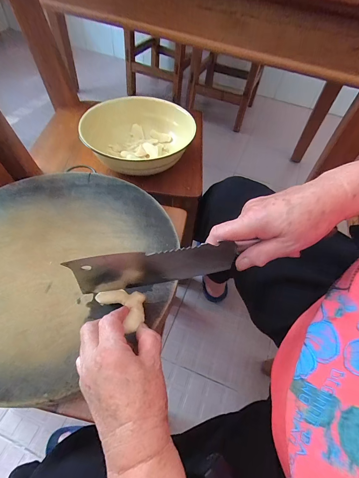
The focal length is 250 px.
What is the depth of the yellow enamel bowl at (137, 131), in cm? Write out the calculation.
Endpoints: (78, 132), (195, 132)
Actual size ≈ 25.6 cm
Size in pixels = 195 - 78 = 117 px
Distance from the camera = focal length * actual size / size in pixels = 250 * 25.6 / 117 = 54.7 cm
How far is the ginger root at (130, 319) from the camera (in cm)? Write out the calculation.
Endpoints: (95, 299), (145, 299)
Actual size ≈ 6.3 cm
Size in pixels = 145 - 95 = 50 px
Distance from the camera = focal length * actual size / size in pixels = 250 * 6.3 / 50 = 31.5 cm
